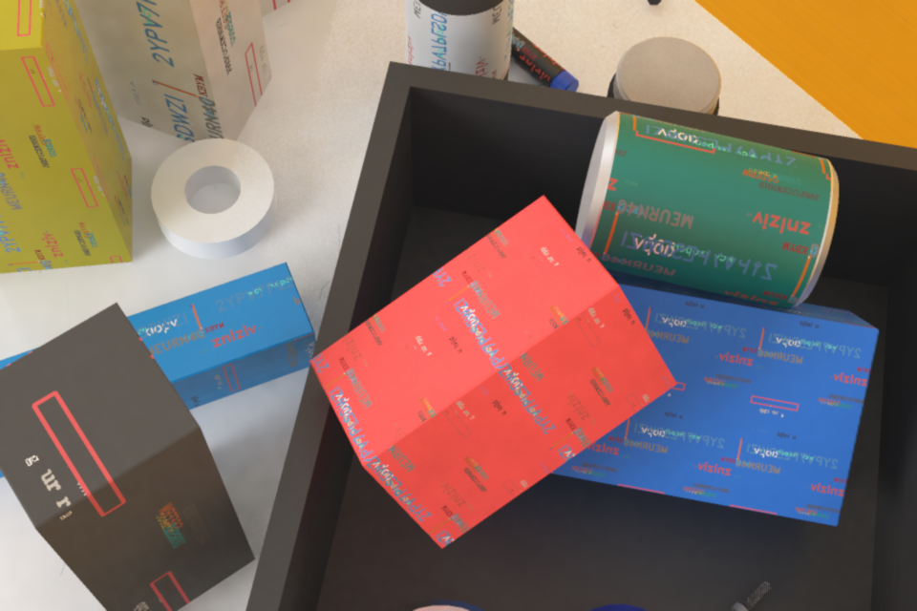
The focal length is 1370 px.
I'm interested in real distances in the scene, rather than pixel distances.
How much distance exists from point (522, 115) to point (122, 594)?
0.987 feet

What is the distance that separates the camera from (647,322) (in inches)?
25.35

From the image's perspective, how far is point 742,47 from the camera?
2.781ft

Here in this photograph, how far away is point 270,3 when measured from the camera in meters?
0.846

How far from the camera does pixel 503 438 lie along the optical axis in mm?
570

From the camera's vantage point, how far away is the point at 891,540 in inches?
26.46

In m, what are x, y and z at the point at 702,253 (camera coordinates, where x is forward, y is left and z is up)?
(0.624, -0.111, 0.024)

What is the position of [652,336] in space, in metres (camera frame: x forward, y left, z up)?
(0.644, -0.092, -0.015)

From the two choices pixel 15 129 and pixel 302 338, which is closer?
pixel 15 129

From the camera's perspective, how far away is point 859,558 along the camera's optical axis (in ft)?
2.297

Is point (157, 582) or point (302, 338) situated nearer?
point (157, 582)

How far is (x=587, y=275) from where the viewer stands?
21.79 inches

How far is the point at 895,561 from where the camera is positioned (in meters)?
0.659

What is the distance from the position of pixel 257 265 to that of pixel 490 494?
248 mm

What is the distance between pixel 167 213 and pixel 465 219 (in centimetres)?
16.9

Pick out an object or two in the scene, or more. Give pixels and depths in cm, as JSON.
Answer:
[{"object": "box", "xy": [117, 469], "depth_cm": 52.3}, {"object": "can", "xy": [708, 210], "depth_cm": 61.6}]

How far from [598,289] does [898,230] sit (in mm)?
247

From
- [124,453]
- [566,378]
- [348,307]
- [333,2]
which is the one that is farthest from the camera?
[333,2]
